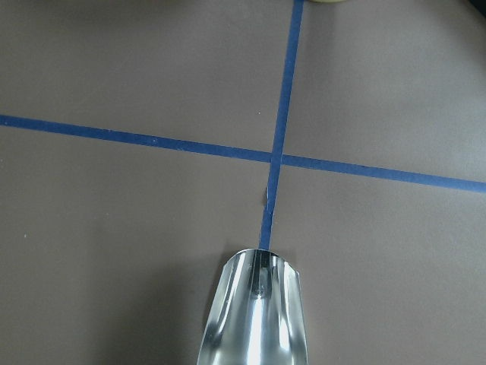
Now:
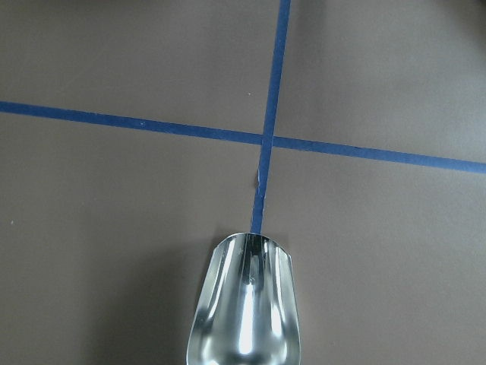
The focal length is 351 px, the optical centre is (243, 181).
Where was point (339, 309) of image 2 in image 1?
[344, 324]
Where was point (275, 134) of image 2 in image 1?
[284, 152]
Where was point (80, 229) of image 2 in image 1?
[92, 243]
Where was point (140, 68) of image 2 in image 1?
[154, 87]
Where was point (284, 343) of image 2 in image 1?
[291, 358]
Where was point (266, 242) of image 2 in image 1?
[275, 257]
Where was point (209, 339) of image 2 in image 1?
[218, 353]
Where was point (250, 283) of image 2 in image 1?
[259, 298]
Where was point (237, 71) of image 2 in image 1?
[248, 90]
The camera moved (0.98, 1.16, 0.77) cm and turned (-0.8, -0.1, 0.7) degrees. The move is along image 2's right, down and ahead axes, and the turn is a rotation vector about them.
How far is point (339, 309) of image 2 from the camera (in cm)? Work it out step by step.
Match in image 1: (344, 324)
Lens distortion: small
Corrected for the turn = (344, 324) rotated by (0.8, 0.1, -0.7) degrees = (346, 317)
Disparity in y = 317 − 309 = 8 px, too small to triangulate
Estimated depth ≈ 34.0 cm
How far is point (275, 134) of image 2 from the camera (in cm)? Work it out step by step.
Match in image 1: (284, 152)
Lens distortion: small
Corrected for the turn = (284, 152) rotated by (0.8, 0.1, -0.7) degrees = (284, 147)
Disparity in y = 147 − 134 = 13 px
Pixels from centre = 147 − 181 = -34 px
Depth = (focal length × move down − pixels from centre × move ahead) / disparity = (351 × 1.16 − (-34) × 0.77) / 13 = (407.16 − (-26.18)) / 13 = 433.34 / 13 = 33.3 cm
